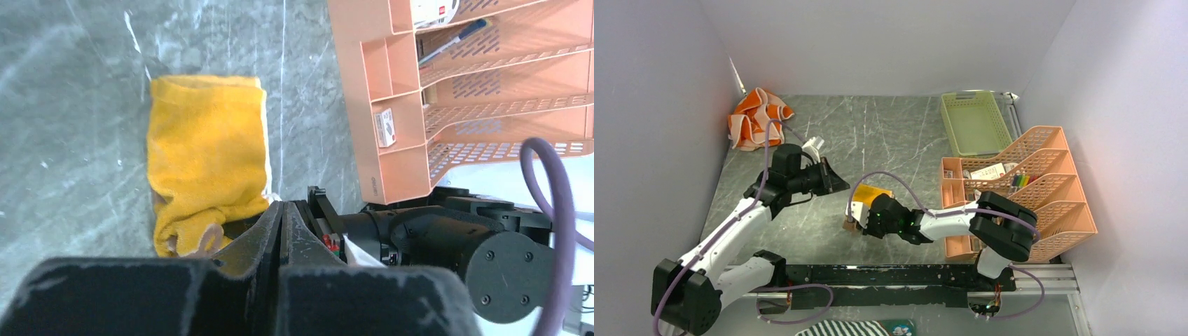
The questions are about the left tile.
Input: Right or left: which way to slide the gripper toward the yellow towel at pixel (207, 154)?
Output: Left.
